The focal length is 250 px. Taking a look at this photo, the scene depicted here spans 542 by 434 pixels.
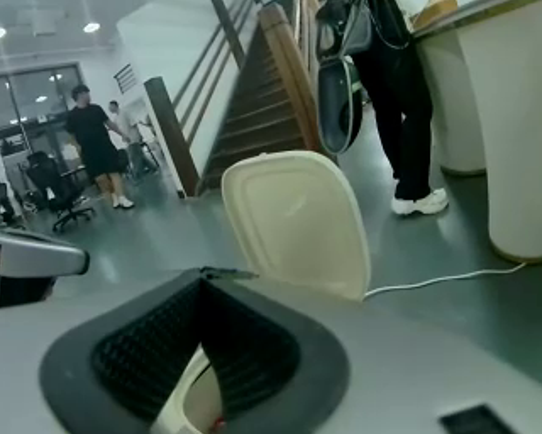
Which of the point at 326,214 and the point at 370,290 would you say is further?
the point at 370,290

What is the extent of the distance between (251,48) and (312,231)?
173.78 inches

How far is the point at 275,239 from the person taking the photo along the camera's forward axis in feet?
1.329

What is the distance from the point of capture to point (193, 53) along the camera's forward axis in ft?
9.026

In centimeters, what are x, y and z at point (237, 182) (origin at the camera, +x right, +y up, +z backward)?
(-4.7, 4.9, -36.9)

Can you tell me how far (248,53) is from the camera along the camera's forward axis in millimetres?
3690

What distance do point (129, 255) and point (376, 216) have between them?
5.469 ft

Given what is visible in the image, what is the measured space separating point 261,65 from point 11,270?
13.397 feet

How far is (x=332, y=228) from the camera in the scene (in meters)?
0.342

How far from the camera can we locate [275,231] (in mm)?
395

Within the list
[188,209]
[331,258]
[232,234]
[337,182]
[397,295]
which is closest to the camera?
[337,182]

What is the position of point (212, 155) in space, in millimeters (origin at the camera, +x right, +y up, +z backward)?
(-660, 698, -2825)

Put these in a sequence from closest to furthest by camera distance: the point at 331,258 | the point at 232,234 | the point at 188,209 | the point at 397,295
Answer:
the point at 331,258 → the point at 397,295 → the point at 232,234 → the point at 188,209

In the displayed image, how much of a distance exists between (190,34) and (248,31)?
2101mm

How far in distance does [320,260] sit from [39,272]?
1.118 feet

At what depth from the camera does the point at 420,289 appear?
859 millimetres

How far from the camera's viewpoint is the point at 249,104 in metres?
3.051

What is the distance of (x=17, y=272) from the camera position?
6.11 inches

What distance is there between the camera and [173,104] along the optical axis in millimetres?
2377

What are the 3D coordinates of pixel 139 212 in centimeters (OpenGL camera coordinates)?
(-148.0, -1.0, -270.1)

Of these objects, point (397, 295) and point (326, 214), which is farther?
point (397, 295)

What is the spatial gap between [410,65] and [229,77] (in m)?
3.072

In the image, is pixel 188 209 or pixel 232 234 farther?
pixel 188 209
